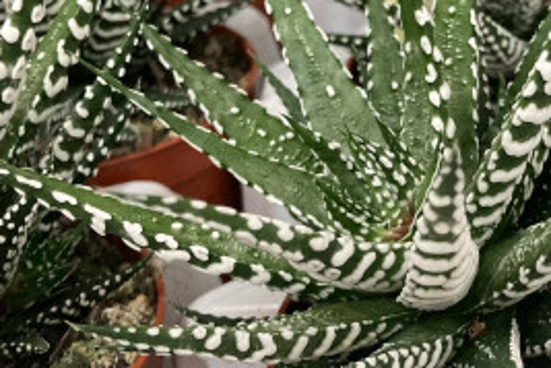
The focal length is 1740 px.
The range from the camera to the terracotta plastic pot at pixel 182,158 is 464mm.
